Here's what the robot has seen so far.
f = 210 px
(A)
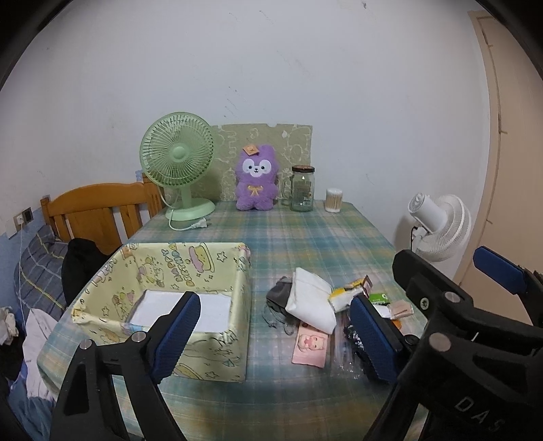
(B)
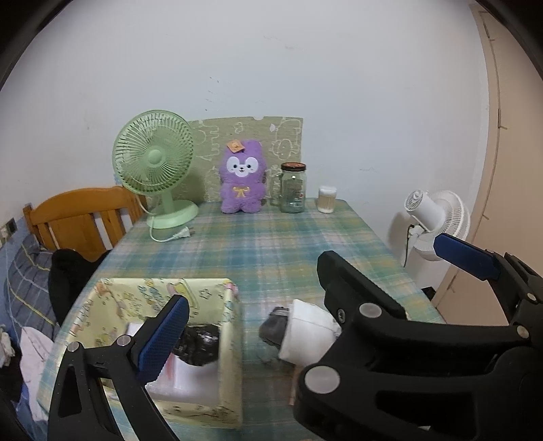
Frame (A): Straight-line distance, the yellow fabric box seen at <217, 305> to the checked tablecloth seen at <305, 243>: 0.257 metres.
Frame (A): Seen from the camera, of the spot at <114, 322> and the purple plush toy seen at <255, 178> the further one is the purple plush toy seen at <255, 178>.
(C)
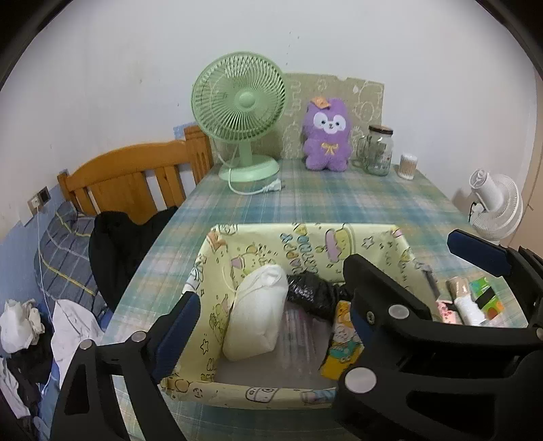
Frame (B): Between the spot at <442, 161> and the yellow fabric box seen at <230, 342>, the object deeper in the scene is the spot at <442, 161>.
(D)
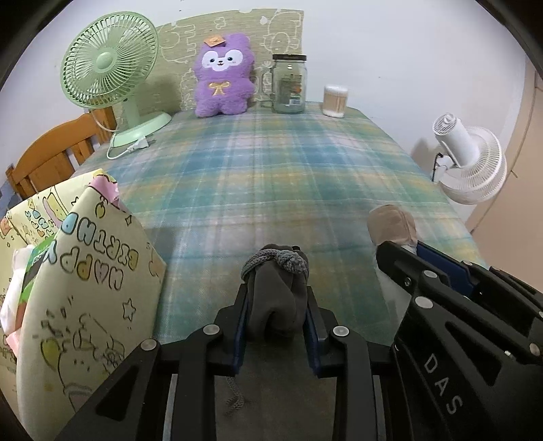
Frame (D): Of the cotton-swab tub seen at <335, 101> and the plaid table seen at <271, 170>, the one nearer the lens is the plaid table.
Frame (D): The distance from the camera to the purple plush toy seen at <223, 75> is 0.332 metres.
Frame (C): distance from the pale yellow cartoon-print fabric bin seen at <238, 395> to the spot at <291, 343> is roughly 0.116 metres
